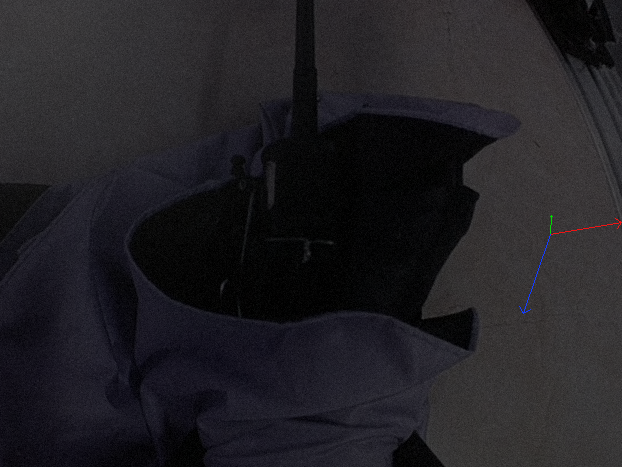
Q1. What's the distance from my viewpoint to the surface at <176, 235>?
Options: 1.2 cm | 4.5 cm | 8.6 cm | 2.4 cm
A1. 8.6 cm

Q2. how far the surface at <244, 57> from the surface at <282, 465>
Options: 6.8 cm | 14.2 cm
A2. 14.2 cm

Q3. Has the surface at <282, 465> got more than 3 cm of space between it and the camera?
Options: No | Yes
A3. Yes

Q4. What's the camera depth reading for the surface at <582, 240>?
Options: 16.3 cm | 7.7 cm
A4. 16.3 cm

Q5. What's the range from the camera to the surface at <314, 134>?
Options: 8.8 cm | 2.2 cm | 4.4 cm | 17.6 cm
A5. 8.8 cm

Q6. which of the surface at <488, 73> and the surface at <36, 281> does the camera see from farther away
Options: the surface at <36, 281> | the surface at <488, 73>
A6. the surface at <488, 73>

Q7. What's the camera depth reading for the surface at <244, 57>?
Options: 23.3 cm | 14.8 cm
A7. 14.8 cm

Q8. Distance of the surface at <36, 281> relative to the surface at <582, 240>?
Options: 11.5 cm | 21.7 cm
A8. 21.7 cm

